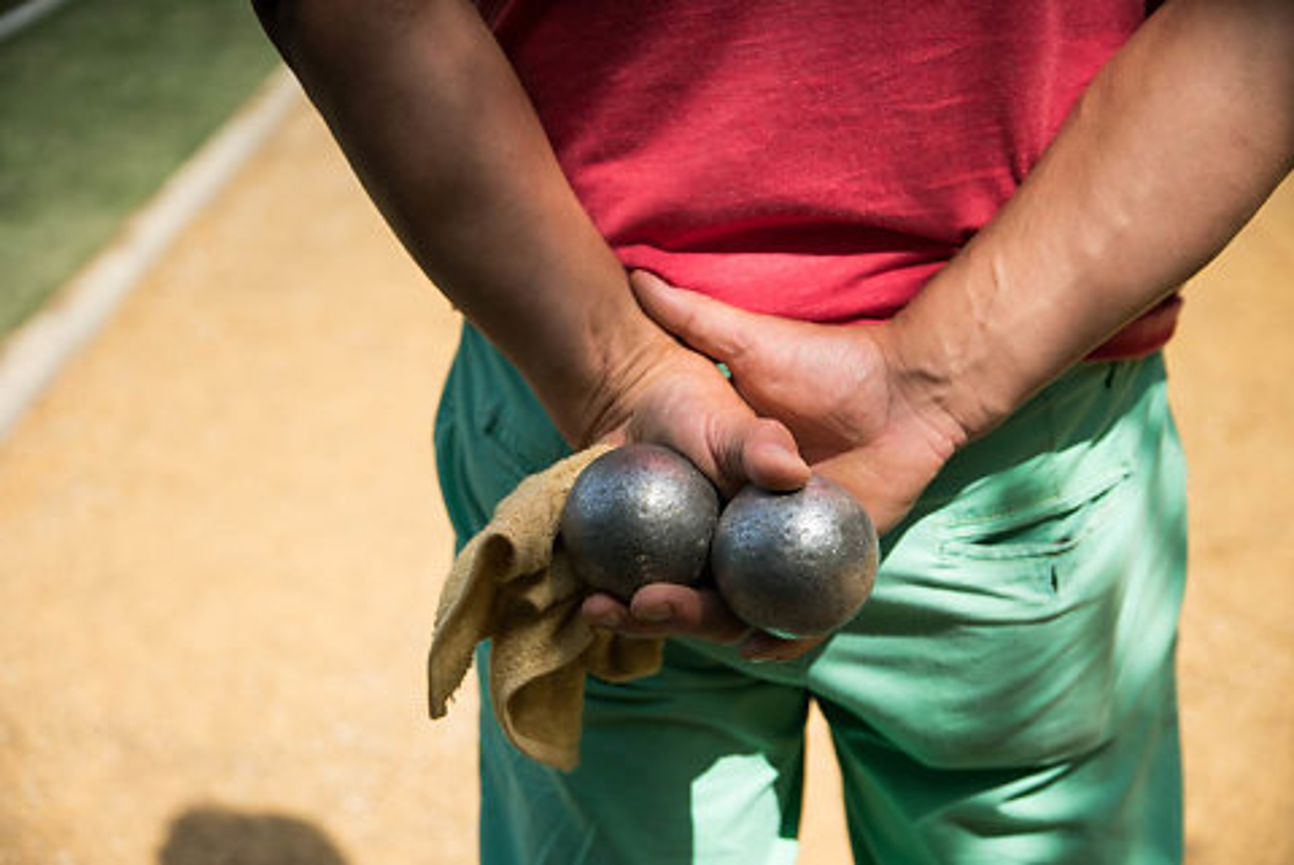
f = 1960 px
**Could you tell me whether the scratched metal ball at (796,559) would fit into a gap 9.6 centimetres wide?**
Yes

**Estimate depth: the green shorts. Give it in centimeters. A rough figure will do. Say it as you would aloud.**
Ninety-seven centimetres

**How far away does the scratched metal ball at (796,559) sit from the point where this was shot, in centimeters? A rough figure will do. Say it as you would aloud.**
Eighty-six centimetres

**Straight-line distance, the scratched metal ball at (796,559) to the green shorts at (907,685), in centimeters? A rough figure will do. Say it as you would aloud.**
Fourteen centimetres

